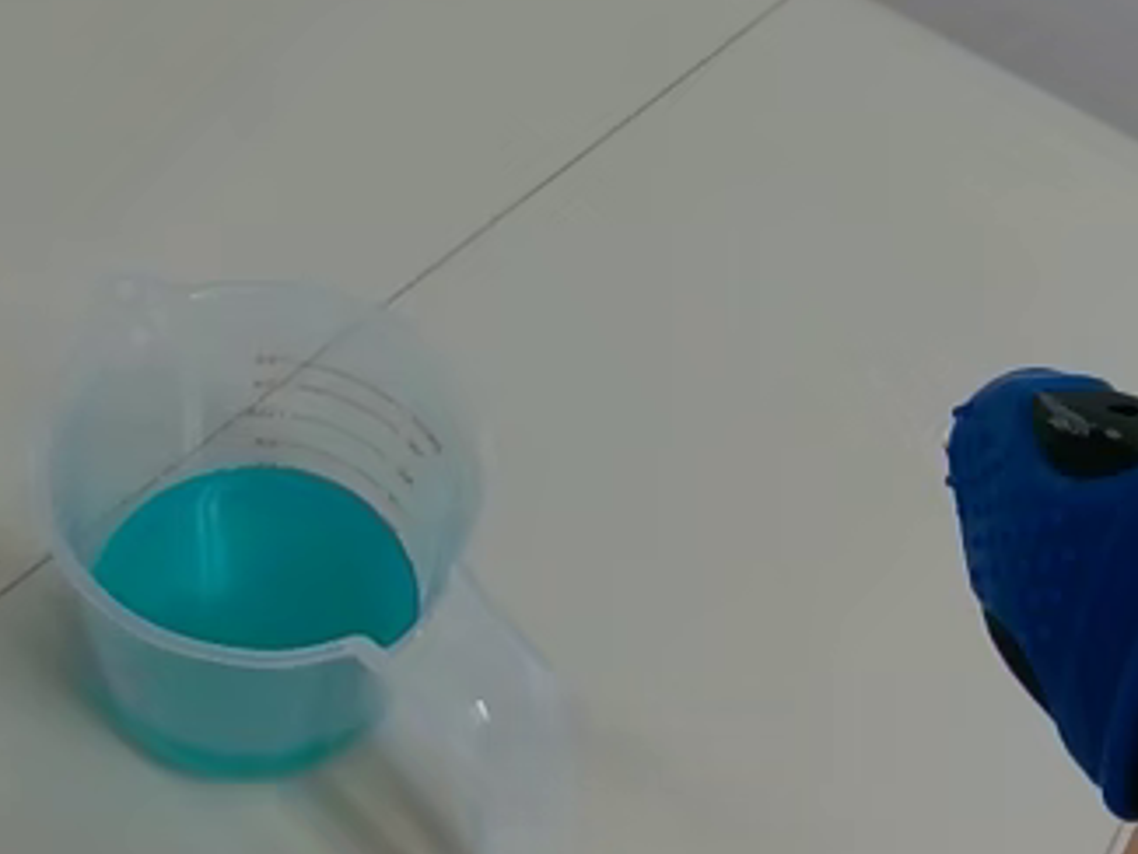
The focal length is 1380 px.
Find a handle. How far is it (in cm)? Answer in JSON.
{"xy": [474, 733], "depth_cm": 30.6}
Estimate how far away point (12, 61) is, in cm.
47.5
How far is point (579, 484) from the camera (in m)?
0.402
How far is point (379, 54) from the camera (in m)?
0.511
